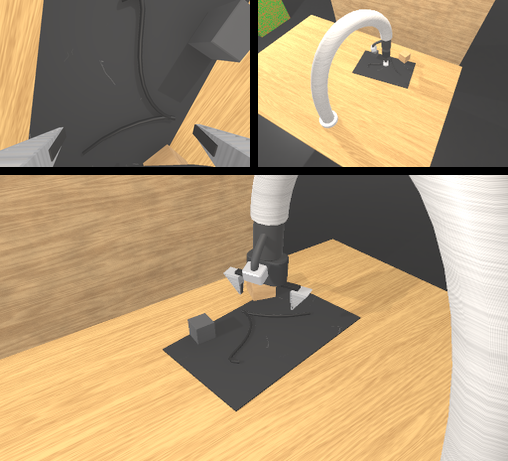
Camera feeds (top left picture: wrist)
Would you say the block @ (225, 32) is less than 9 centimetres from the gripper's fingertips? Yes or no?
no
